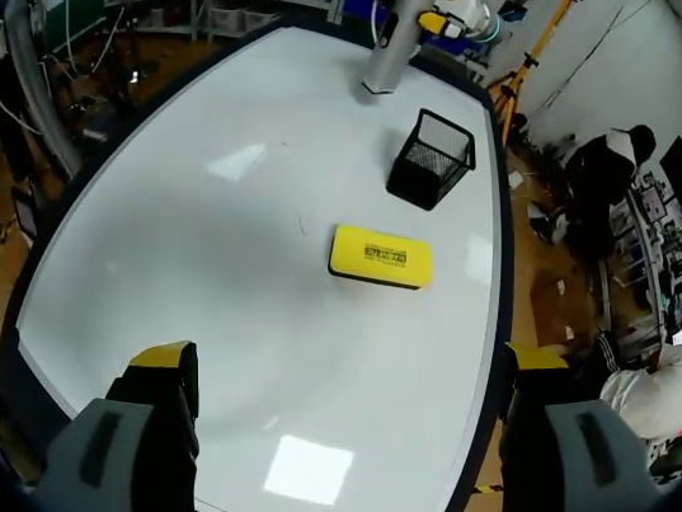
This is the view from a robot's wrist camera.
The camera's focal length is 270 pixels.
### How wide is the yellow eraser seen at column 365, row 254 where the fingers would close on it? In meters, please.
0.052 meters.

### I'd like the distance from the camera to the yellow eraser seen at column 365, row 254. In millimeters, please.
274 millimeters.

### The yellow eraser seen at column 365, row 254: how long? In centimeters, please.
10.8 centimeters.

